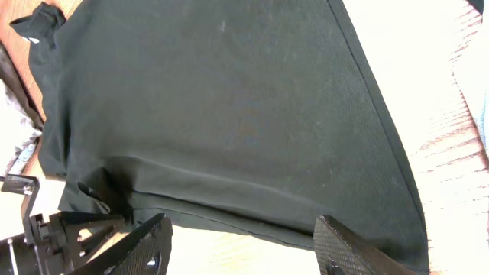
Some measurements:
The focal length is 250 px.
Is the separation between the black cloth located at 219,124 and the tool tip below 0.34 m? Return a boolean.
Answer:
true
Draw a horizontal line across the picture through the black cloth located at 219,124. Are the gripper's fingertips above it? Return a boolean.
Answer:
false
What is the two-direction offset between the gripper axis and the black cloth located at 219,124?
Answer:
0.028 m left and 0.036 m down
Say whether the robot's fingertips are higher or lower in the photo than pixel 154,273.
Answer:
higher
